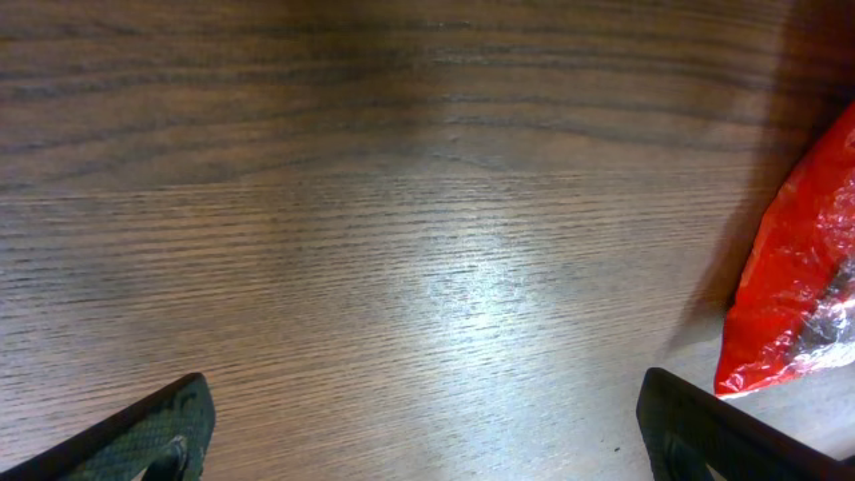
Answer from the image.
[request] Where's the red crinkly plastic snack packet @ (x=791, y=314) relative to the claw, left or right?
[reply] right
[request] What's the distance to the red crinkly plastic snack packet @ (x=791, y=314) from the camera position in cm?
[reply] 18.5 centimetres
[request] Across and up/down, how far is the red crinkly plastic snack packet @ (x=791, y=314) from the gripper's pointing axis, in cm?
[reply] right by 15.7 centimetres, then down by 3.8 centimetres
